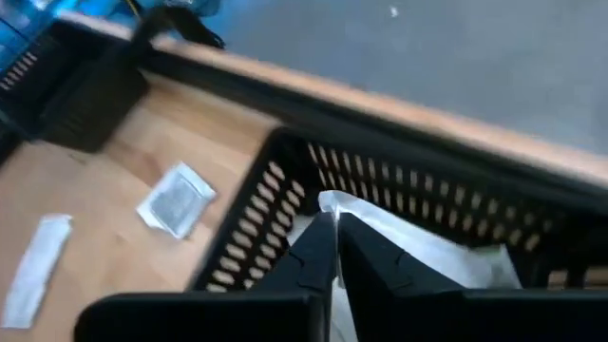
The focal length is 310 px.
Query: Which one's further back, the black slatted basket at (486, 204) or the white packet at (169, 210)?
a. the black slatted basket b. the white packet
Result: b
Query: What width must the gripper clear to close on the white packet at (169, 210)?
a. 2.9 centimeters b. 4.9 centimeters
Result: b
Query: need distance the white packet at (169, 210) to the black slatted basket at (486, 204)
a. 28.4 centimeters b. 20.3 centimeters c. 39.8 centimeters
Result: b
